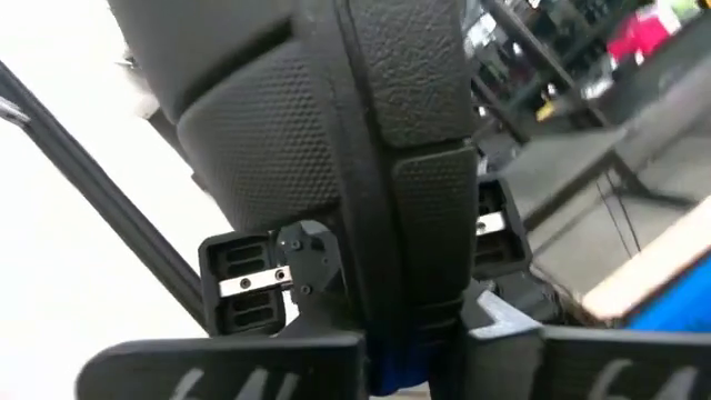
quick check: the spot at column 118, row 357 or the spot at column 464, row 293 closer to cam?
The spot at column 118, row 357
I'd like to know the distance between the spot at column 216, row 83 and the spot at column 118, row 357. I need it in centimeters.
4.6 cm
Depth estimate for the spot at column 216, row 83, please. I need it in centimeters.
6.3 cm
